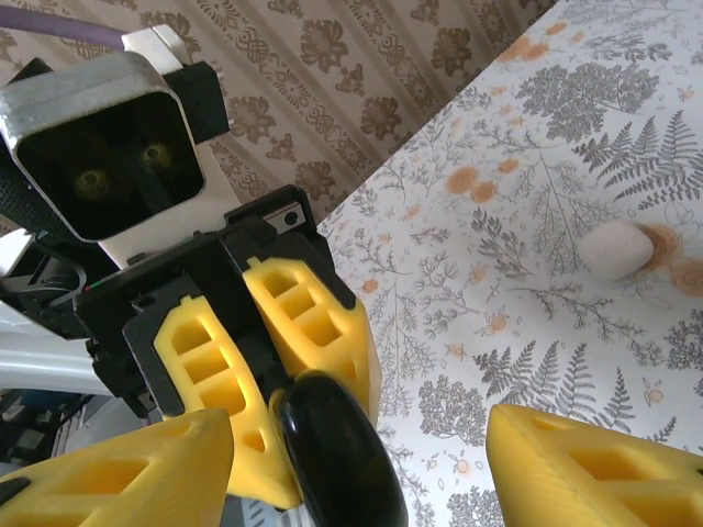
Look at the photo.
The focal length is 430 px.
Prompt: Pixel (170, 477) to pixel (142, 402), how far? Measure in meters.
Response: about 0.102m

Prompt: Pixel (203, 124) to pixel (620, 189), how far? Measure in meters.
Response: about 0.365m

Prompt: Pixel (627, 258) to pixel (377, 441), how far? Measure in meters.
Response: about 0.302m

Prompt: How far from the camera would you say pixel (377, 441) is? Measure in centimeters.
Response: about 9.6cm

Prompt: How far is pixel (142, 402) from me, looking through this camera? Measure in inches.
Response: about 6.1in

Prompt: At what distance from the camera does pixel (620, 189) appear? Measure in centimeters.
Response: about 37.1cm

